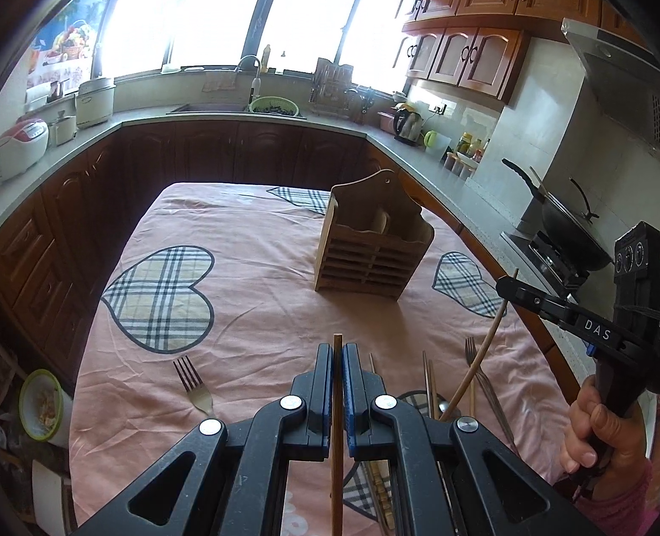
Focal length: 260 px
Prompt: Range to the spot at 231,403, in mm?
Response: 265 millimetres, roughly.

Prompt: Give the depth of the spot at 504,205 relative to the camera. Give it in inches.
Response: Depth: 40.0 inches.

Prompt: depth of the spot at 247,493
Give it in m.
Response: I'd estimate 0.042 metres.

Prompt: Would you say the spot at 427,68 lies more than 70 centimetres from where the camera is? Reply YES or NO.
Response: YES.

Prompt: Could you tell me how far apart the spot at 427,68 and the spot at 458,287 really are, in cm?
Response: The distance is about 180.3 centimetres.

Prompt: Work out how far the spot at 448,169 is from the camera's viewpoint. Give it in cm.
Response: Roughly 141.2 centimetres.

